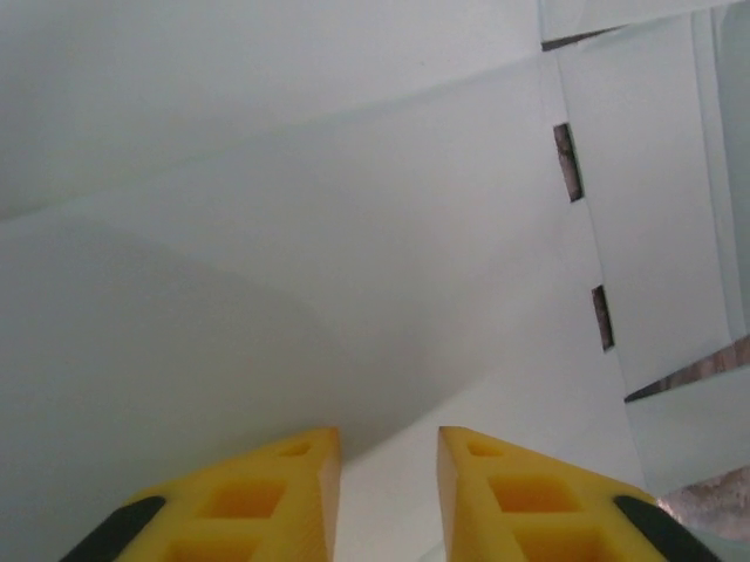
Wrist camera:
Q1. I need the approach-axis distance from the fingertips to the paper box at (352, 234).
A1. ~2.1 cm.

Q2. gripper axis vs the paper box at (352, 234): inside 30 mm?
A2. No.

